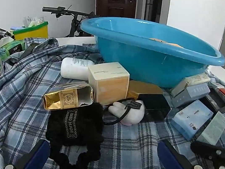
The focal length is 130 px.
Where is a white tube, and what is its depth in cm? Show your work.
Location: (75, 68)
Edge pixels: (75, 79), (78, 58)
Size in pixels = √((78 − 75)² + (79 − 58)²) = 21 px
Real size ≈ 3.8 cm
Distance from the camera = focal length × real size ÷ size in pixels = 130 × 3.8 ÷ 21 = 23.5 cm
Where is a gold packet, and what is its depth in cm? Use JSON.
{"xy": [68, 99], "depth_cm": 13.6}
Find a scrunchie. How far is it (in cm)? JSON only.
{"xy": [76, 129], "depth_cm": 12.7}
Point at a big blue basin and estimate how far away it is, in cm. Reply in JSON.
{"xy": [150, 53], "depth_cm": 16.9}
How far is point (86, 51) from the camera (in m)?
0.313
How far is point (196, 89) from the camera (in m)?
0.167
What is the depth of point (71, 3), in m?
1.434
